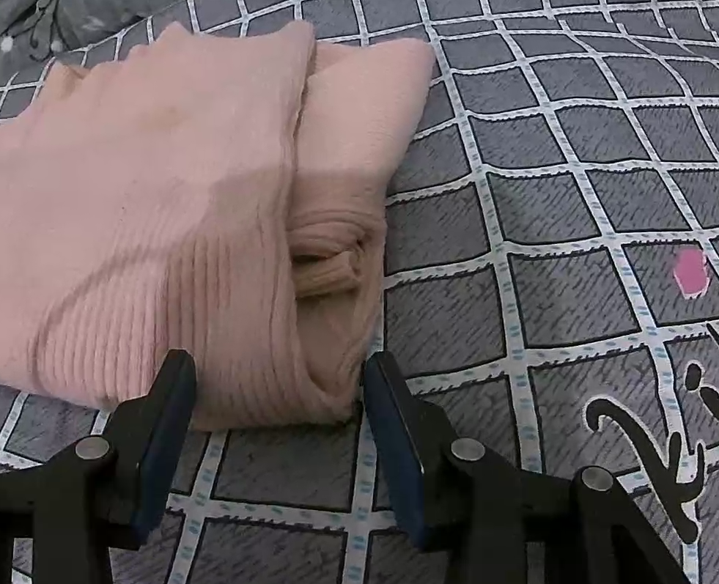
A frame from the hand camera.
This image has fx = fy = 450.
**Question:** Tell me the distance from the camera to the spot at pixel (x=492, y=243). Use a full sentence.
**Answer:** The spot at pixel (x=492, y=243) is at a depth of 0.141 meters.

**Question:** How far is the spot at pixel (x=609, y=412) from where the picture was taken? Use a full sentence.
**Answer:** From where the picture was taken, the spot at pixel (x=609, y=412) is about 0.099 meters away.

**Question:** Are the camera and the grey checked bedspread at (x=565, y=160) more than 0.076 meters apart? Answer yes or no.
**Answer:** Yes

**Question:** What is the distance between the camera and the spot at pixel (x=99, y=284)? Use a full sentence.
**Answer:** The spot at pixel (x=99, y=284) has a depth from the camera of 0.122 meters.

**Question:** Distance from camera to the spot at pixel (x=132, y=445): does it exceed 0.05 meters? Answer yes or no.
**Answer:** Yes

**Question:** In this picture, how far from the camera is the spot at pixel (x=176, y=310)? Use a full sentence.
**Answer:** The depth of the spot at pixel (x=176, y=310) is 0.116 meters.

